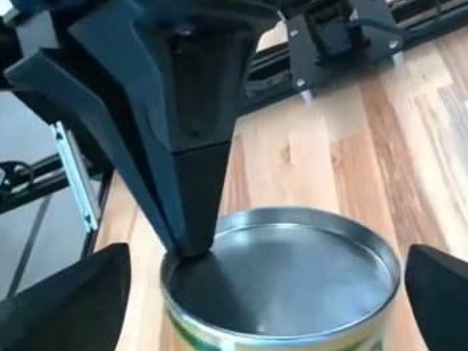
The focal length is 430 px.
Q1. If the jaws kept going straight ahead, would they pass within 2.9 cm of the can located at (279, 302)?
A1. Yep

